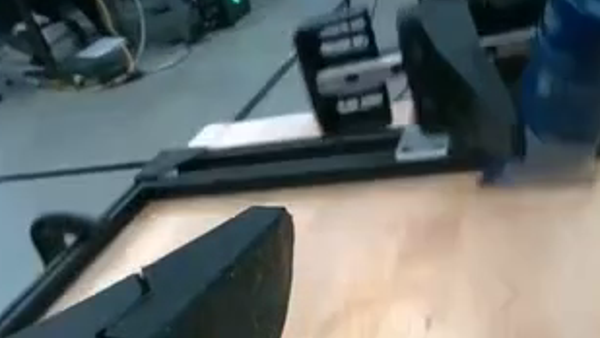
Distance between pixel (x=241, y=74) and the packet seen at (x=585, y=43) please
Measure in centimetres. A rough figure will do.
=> 365 centimeters.
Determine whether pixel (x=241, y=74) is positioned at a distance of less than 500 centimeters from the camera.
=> Yes.
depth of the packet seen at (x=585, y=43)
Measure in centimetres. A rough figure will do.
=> 16 centimeters.
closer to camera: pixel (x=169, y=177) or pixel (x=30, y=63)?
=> Pixel (x=169, y=177).
